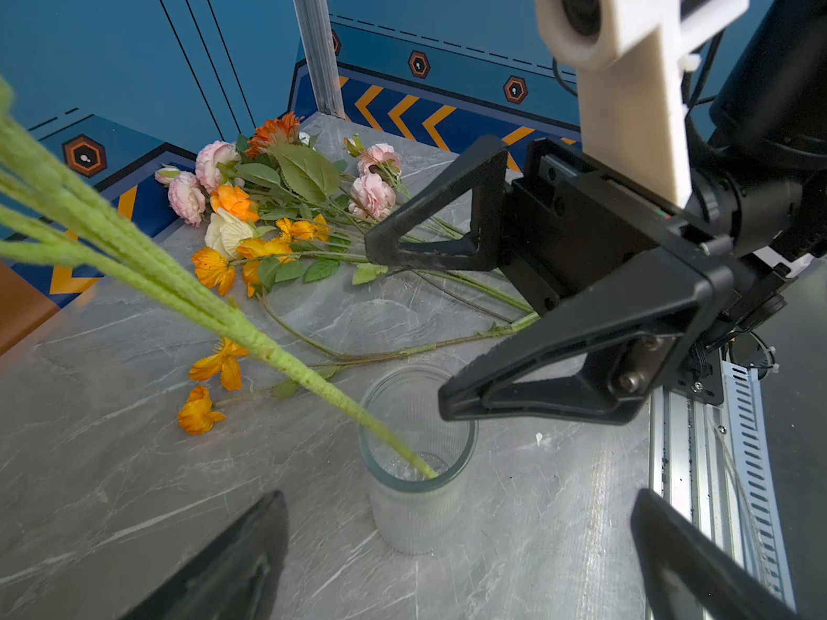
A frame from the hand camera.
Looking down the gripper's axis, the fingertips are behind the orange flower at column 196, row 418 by 21.3cm.
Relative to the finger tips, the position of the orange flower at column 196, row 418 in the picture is higher.
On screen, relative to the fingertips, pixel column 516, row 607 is lower.
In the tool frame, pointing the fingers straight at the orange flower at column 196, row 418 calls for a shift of 26.3cm left and 16.4cm down.
